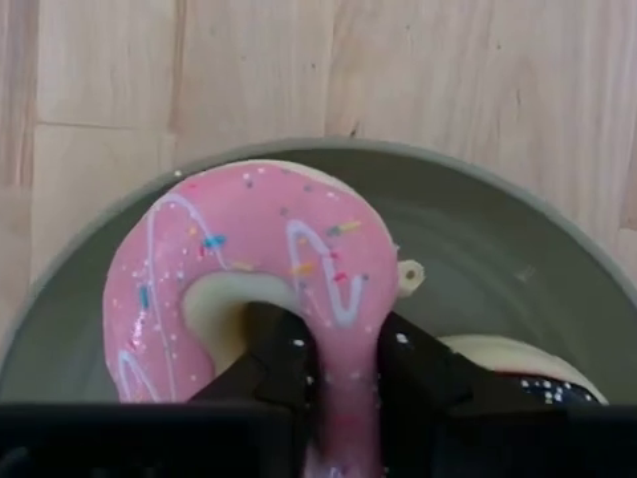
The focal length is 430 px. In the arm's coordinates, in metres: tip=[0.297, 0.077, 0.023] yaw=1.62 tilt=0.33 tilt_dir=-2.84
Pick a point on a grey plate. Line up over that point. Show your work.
Grey plate: pixel (524, 283)
Spot straight below the gripper: (334, 314)
Offset right in the image: about 0.058 m
Offset up in the image: about 0.005 m
Image right, in the arm's axes = (cos(yaw), sin(yaw)) = (cos(1.62), sin(1.62)) = (-0.049, 0.999)
Image up, in the arm's axes = (-sin(yaw), cos(yaw)) = (-0.999, -0.049)
Move = offset right * image right + offset up * image up = 0.058 * (-0.049, 0.999) + 0.005 * (-0.999, -0.049) = (-0.008, 0.058) m
Target = tip + move = (0.297, 0.077) + (-0.008, 0.058) = (0.289, 0.135) m
Length of the move = sqrt((-0.008)^2 + 0.058^2) = 0.059 m
Lined up before the move (within 0.02 m)? 0.059 >= 0.02, so no
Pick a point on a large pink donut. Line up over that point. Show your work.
Large pink donut: pixel (254, 218)
Spot straight below the gripper: (334, 314)
Offset right in the image: about -0.017 m
Offset up in the image: about 0.024 m
Image right, in the arm's axes = (cos(yaw), sin(yaw)) = (cos(1.62), sin(1.62)) = (-0.049, 0.999)
Image up, in the arm's axes = (-sin(yaw), cos(yaw)) = (-0.999, -0.049)
Move = offset right * image right + offset up * image up = -0.017 * (-0.049, 0.999) + 0.024 * (-0.999, -0.049) = (-0.023, -0.018) m
Target = tip + move = (0.297, 0.077) + (-0.023, -0.018) = (0.274, 0.059) m
Length of the move = sqrt((-0.023)^2 + (-0.018)^2) = 0.029 m
Lined up before the move (within 0.02 m)? 0.029 >= 0.02, so no
